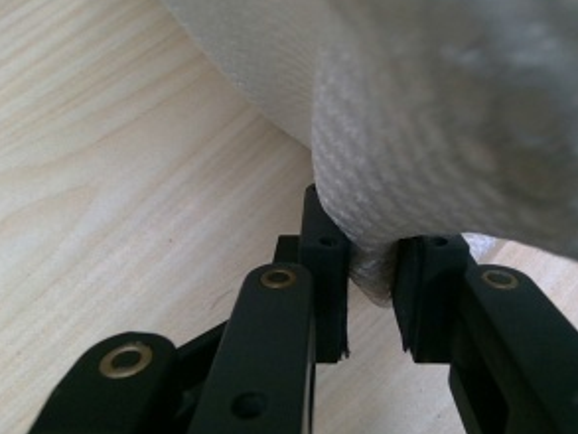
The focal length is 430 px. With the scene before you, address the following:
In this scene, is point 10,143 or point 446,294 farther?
point 10,143

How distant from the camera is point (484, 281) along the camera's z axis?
0.07 metres

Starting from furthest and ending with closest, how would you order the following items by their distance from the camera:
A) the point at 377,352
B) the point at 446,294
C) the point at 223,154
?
1. the point at 223,154
2. the point at 377,352
3. the point at 446,294

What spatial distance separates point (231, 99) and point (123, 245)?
0.06 metres

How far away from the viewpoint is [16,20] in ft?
0.57

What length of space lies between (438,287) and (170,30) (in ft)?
0.48

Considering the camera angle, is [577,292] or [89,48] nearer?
[577,292]

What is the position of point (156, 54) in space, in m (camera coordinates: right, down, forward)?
(-0.050, -0.062, 0.169)

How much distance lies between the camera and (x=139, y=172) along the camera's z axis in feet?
0.51

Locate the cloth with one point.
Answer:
(470, 127)

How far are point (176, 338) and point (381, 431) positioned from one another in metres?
0.07

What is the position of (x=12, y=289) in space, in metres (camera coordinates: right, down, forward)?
(-0.088, 0.023, 0.147)

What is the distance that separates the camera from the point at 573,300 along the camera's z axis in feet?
0.44

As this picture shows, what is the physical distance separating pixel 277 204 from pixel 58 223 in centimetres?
7.3

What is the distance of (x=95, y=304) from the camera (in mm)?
144

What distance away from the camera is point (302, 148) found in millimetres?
155

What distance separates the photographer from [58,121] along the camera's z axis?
0.534 feet

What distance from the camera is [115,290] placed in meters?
0.14
